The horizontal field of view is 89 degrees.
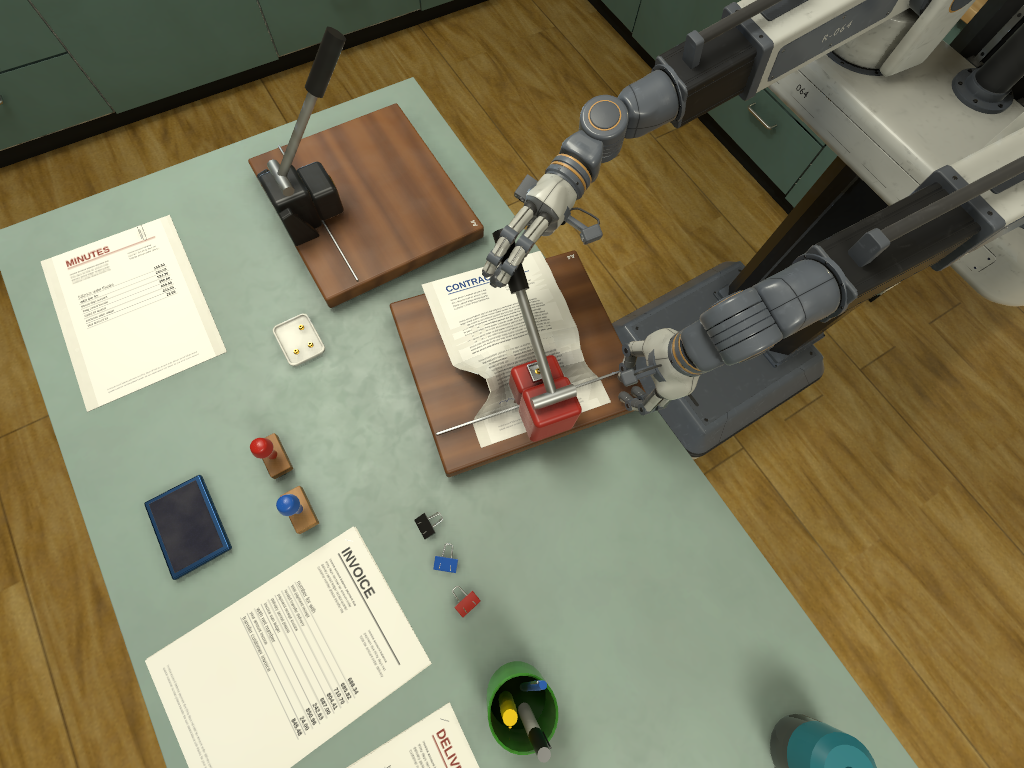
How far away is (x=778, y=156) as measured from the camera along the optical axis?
1.938 m

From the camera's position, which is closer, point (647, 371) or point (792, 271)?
point (792, 271)

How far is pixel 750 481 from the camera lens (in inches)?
66.44

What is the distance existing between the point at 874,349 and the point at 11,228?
2.389 meters

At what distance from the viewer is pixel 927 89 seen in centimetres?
80.0

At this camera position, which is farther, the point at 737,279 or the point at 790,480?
the point at 790,480

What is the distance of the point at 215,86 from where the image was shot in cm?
211.7

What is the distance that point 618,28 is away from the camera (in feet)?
7.889

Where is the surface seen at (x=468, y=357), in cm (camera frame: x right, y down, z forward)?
(-6.6, -4.0, 79.6)

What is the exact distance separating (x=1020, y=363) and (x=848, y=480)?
2.870 ft

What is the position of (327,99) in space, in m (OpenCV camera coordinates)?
(-0.766, -1.181, 2.169)

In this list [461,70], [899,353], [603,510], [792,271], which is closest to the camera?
[792,271]

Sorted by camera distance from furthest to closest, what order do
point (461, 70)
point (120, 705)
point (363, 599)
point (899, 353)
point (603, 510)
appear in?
1. point (461, 70)
2. point (899, 353)
3. point (120, 705)
4. point (603, 510)
5. point (363, 599)

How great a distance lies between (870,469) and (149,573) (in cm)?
196.2

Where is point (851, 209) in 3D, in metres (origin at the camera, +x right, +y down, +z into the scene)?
(0.728, -0.374, 1.120)

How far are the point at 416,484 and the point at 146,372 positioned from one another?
456 millimetres

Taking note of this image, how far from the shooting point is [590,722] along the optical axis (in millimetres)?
674

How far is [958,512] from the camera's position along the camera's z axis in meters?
1.692

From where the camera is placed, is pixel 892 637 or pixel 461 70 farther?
pixel 461 70

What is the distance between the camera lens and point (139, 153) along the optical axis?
2.013 meters

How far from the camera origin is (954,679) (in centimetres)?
151.1

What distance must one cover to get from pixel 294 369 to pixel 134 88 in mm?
1845

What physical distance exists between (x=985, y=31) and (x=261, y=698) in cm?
142.1
